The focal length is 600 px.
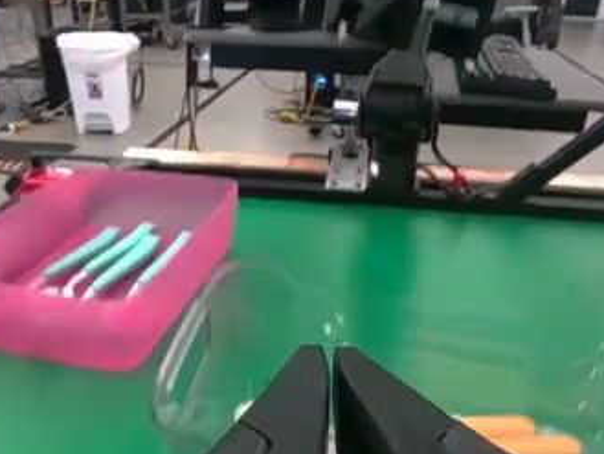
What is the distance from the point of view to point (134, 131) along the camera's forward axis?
3.707 meters

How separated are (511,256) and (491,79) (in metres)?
0.549

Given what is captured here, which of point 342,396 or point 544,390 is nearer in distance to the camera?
point 342,396

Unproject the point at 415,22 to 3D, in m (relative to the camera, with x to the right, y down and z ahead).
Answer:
(0.084, -0.151, 0.459)

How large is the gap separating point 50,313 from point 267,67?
766 mm

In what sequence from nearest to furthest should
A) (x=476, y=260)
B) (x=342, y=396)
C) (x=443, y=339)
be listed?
(x=342, y=396)
(x=443, y=339)
(x=476, y=260)

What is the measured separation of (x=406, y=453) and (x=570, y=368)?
1.456 ft

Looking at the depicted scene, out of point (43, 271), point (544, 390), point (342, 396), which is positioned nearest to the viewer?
point (342, 396)

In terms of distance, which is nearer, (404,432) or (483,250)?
(404,432)

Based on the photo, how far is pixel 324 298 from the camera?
543 millimetres

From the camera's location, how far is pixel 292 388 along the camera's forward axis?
8.4cm

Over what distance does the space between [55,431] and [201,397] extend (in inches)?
3.83

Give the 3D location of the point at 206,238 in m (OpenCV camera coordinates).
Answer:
(-0.086, 0.010, 0.529)

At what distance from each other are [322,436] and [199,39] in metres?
1.117

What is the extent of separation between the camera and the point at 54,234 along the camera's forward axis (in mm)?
602

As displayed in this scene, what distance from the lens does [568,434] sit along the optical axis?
38.7 cm

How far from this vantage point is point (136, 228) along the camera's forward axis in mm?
631

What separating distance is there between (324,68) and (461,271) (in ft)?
1.869

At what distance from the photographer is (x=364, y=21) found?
0.420 meters

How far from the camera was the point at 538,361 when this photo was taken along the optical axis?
46.3cm

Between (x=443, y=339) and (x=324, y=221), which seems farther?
(x=324, y=221)

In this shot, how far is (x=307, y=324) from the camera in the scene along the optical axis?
504mm

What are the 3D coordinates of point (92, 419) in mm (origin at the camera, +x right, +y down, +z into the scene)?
(-140, 129, 384)
